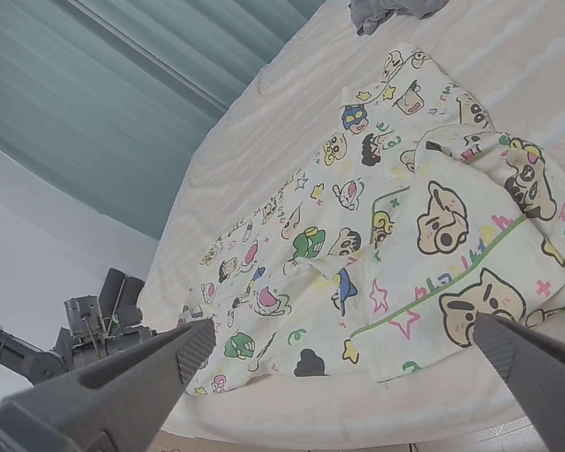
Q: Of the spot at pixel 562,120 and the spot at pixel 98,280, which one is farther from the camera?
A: the spot at pixel 98,280
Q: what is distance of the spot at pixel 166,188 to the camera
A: about 2.23 m
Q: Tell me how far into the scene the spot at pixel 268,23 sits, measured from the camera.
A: about 1.31 m
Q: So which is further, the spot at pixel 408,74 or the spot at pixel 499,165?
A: the spot at pixel 408,74
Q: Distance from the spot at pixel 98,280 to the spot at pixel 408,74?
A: about 2.75 m
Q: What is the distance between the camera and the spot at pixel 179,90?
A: about 1.63 m
